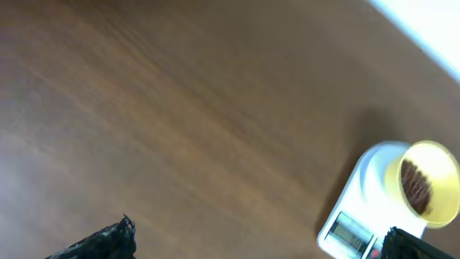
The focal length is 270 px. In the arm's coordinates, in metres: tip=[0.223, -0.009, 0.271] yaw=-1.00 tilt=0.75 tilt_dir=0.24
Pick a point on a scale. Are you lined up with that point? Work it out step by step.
Scale: at (354, 232)
Spot straight below the gripper: (200, 220)
Error right in the picture ≈ 0.227 m
Error up in the picture ≈ -0.019 m
Picture right, in the arm's axes = (cos(yaw), sin(yaw)) = (cos(-1.00), sin(-1.00)) = (0.540, -0.841)
Picture up, in the arm's axes = (-sin(yaw), cos(yaw)) = (0.841, 0.540)
Move = error right · picture right + error up · picture up = 0.227 · (0.540, -0.841) + (-0.019) · (0.841, 0.540) = (0.107, -0.201) m
New position = tip + move = (0.223, -0.009) + (0.107, -0.201) = (0.330, -0.210) m
Length of the move = √(0.107² + (-0.201)²) = 0.228 m
Lined up (within 0.02 m)? 0.228 ≥ 0.02, so no
